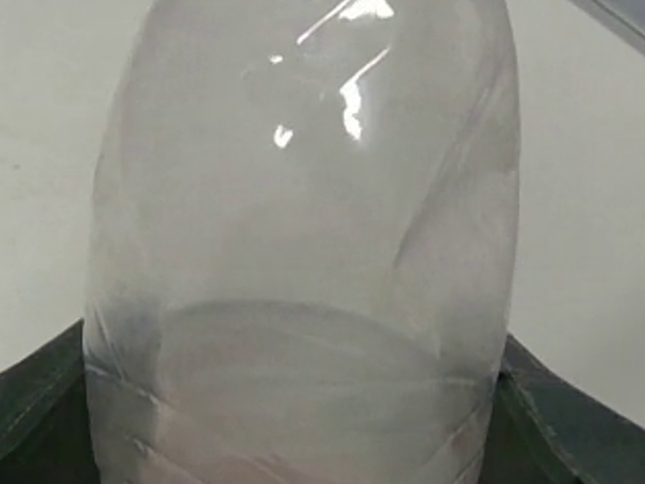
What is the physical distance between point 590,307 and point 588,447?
444mm

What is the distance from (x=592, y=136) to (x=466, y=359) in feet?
1.71

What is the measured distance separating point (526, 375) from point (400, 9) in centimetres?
4.7

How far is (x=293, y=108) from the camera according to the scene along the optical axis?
0.09 metres

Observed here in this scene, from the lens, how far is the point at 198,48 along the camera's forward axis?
0.09 m

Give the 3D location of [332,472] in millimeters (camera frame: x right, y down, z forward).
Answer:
(1, 25, 98)

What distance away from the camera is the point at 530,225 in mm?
538

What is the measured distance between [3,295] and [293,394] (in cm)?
38.8

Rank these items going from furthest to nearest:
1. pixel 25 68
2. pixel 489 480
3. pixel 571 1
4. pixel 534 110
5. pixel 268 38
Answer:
pixel 571 1, pixel 534 110, pixel 25 68, pixel 489 480, pixel 268 38

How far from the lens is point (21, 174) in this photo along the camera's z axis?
492 mm

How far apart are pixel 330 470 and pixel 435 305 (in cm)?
2.1

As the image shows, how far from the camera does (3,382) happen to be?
0.10m

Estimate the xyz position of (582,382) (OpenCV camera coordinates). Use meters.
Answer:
(0.141, 0.075, 0.483)

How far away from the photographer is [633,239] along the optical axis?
0.55m

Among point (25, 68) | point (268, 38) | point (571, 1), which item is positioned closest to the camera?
point (268, 38)

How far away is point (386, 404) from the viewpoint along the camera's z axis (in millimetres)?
97

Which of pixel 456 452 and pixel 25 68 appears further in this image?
pixel 25 68

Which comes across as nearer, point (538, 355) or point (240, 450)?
point (240, 450)

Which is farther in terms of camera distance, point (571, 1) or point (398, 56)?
point (571, 1)

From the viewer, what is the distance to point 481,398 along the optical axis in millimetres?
109

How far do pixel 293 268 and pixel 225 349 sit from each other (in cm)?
1.2

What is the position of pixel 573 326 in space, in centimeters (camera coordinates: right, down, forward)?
(14.2, 4.7, 50.2)

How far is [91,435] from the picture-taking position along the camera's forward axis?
0.368ft
